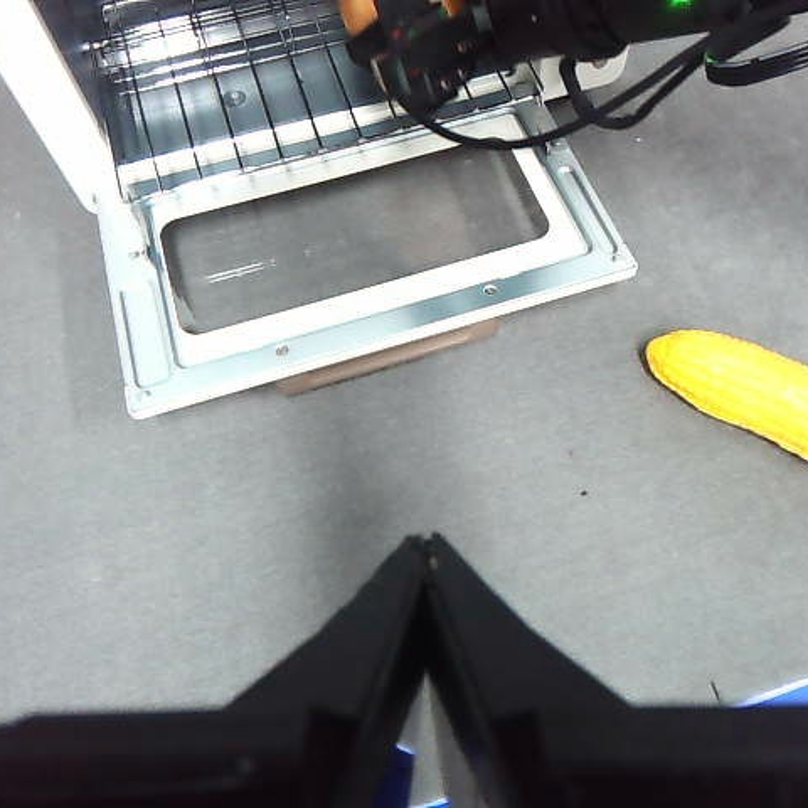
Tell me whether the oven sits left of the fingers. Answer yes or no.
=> yes
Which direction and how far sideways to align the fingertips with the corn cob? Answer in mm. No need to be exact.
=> right: 186
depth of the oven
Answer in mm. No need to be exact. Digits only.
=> 402
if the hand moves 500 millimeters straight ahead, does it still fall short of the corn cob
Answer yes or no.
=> no
